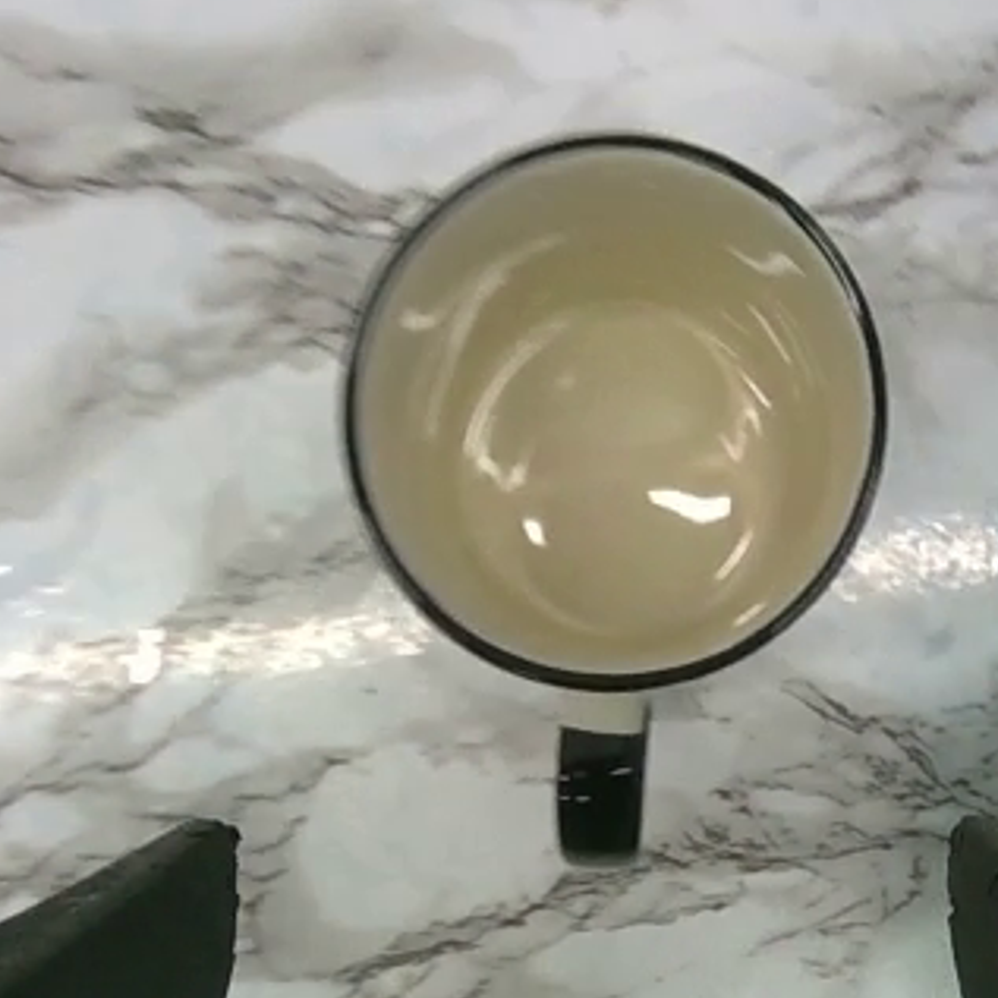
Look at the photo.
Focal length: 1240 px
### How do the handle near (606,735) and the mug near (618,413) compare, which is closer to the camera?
the handle

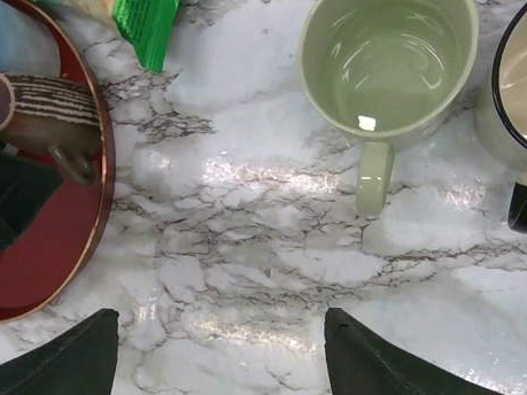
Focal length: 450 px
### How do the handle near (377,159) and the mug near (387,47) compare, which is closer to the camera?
the handle

